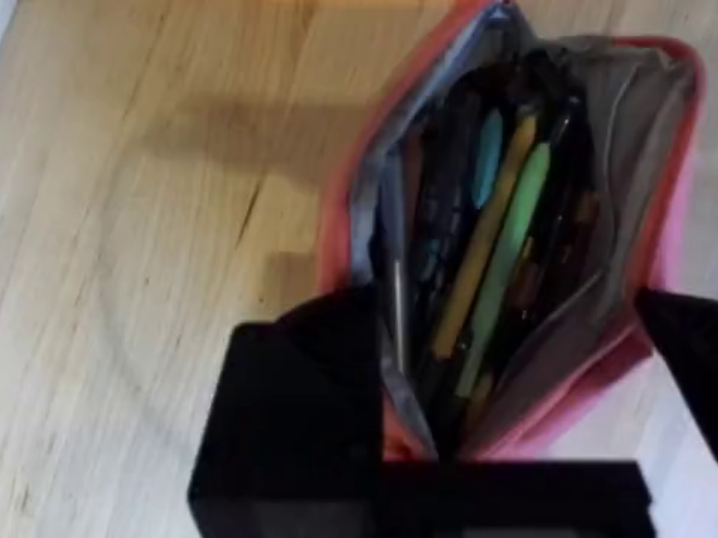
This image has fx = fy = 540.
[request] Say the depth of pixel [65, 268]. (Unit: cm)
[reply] 26.1 centimetres.
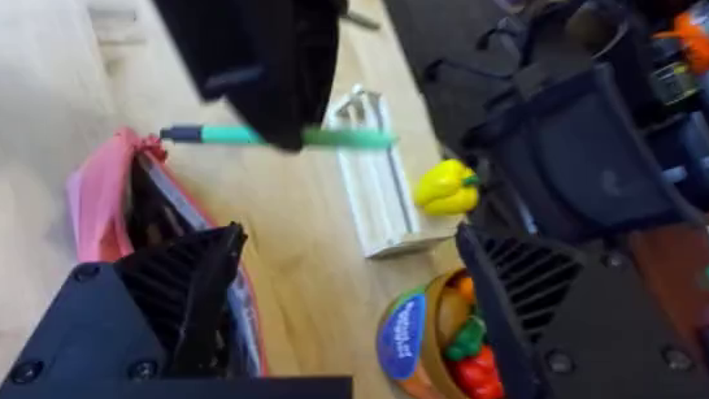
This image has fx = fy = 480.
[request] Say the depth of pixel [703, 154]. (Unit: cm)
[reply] 234.4 centimetres.
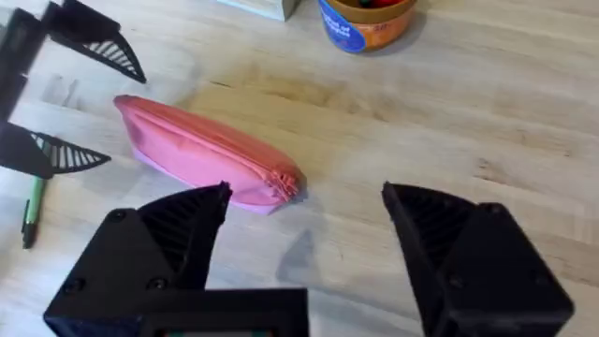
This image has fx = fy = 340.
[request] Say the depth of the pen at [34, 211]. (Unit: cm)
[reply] 44.2 centimetres.
